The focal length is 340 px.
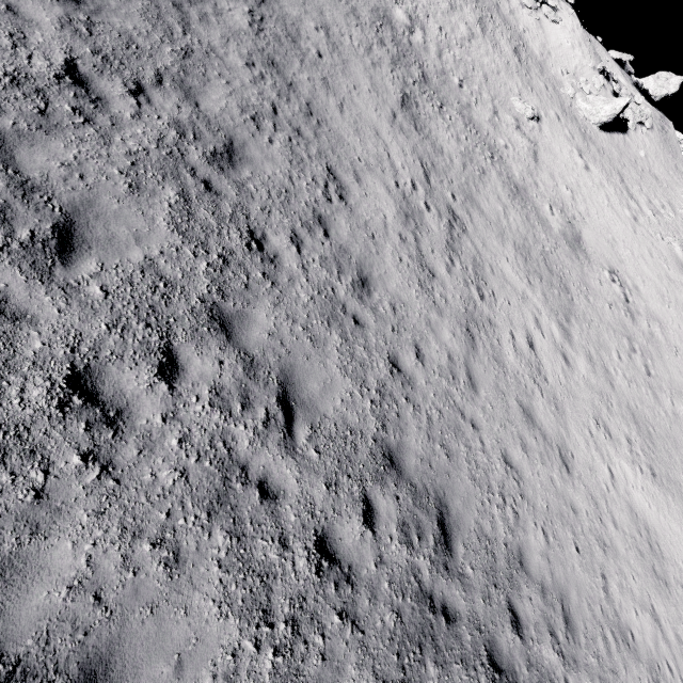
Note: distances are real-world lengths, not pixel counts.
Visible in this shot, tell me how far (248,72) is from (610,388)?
16.5 metres

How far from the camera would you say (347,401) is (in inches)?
265

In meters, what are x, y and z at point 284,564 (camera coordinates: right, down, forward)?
(-0.81, 3.16, 4.84)

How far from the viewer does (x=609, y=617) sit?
8.59 metres

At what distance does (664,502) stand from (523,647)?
925 centimetres

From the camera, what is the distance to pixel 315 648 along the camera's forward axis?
15.2ft

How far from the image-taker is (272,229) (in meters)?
7.45

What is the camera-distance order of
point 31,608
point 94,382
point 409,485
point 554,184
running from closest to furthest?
point 31,608 → point 94,382 → point 409,485 → point 554,184

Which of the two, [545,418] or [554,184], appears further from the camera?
[554,184]

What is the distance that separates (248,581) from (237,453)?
1.64m

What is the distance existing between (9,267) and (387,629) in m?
7.43

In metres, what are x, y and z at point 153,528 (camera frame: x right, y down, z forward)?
(-2.28, 2.27, 4.14)

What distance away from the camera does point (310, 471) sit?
18.6ft

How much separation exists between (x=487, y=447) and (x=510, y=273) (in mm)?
7861

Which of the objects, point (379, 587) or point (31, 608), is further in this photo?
point (379, 587)

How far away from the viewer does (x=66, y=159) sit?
17.7 feet

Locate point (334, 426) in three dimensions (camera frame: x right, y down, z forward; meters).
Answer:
(-0.13, 1.57, 6.31)

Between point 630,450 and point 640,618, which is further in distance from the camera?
point 630,450

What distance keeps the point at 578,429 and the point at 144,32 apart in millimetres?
16210

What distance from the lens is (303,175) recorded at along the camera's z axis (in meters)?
8.91

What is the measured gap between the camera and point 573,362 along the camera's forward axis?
1303cm

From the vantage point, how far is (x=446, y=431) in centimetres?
810

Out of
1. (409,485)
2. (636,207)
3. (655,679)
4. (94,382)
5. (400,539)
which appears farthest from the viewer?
(636,207)
